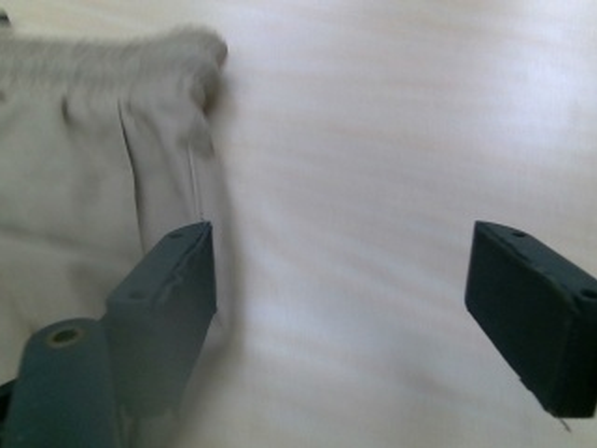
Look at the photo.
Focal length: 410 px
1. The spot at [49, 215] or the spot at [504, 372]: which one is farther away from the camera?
the spot at [49, 215]
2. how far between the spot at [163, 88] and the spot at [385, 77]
4.3 inches
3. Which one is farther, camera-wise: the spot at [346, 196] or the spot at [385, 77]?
the spot at [385, 77]
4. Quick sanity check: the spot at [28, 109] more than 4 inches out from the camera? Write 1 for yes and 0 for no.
1
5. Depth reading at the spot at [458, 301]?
5.7 inches
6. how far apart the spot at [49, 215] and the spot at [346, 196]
4.6 inches
